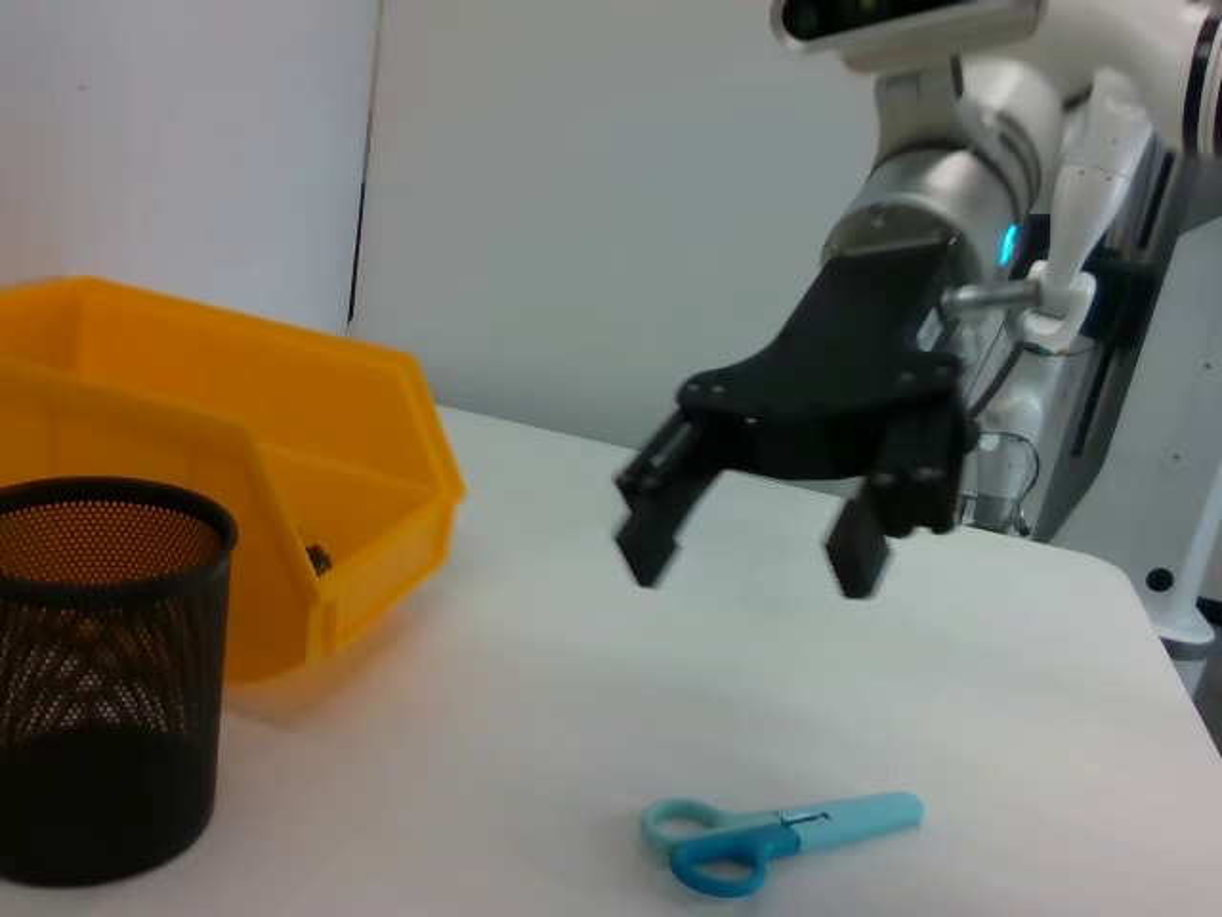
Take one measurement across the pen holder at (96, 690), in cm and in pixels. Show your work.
True size ≈ 12.8 cm
Opposite edges: (119, 478), (119, 879)
Apparent size = 879 − 478 = 401 px
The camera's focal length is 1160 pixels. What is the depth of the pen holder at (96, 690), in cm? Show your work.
Distance from the camera = focal length × true size ÷ apparent size = 1160 × 12.8 ÷ 401 = 37.0 cm
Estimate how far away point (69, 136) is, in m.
0.555
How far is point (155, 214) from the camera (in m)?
0.635
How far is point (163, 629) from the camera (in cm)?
34.5
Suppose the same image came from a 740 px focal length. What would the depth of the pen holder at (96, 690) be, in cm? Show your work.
Distance from the camera = focal length × true size ÷ apparent size = 740 × 12.8 ÷ 401 = 23.6 cm
